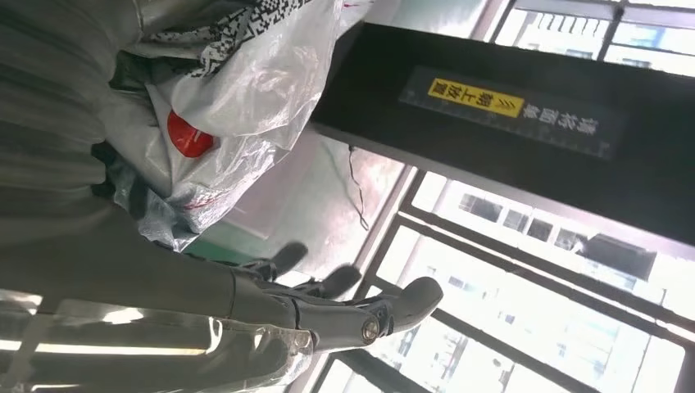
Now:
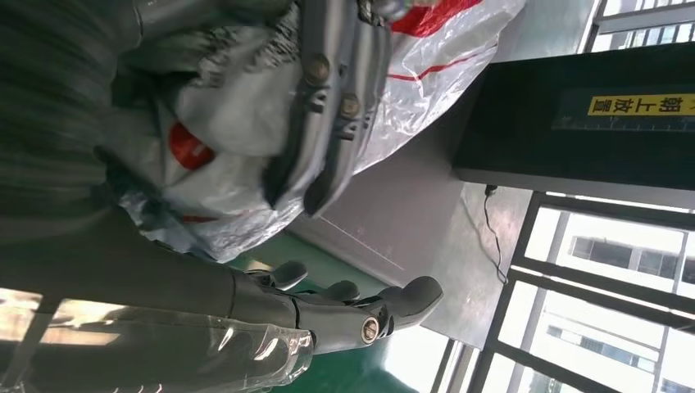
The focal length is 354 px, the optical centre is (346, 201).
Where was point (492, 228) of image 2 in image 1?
[357, 180]
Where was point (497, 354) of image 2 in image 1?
[372, 287]
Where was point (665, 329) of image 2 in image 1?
[504, 273]
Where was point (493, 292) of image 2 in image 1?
[354, 237]
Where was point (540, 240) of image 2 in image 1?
[428, 193]
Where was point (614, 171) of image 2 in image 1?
[431, 149]
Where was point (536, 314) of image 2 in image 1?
[413, 257]
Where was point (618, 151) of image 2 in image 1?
[439, 132]
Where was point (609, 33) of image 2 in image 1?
[523, 10]
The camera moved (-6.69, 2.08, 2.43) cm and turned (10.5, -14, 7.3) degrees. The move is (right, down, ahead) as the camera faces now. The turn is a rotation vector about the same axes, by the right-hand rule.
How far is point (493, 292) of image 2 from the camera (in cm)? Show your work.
Same point in image 1: (354, 237)
Lens distortion: small
Corrected for the turn = (354, 237) rotated by (-10.5, 14, -7.3) degrees = (454, 300)
Parallax in x = 454 - 493 = -39 px
Pixels from centre = 454 - 346 = 108 px
Depth = (focal length * move right - pixels from centre * move ahead) / parallax = (354 * (-6.69) - 108 * 2.43) / (-39) = (-2368.26 - 262.44) / (-39) = -2630.7 / (-39) = 67.5 cm
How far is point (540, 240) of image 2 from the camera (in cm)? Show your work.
Same point in image 1: (428, 193)
Lens distortion: small
Corrected for the turn = (428, 193) rotated by (-10.5, 14, -7.3) degrees = (531, 243)
Parallax in x = 531 - 540 = -9 px, too small to triangulate
Depth ≈ 286.8 cm
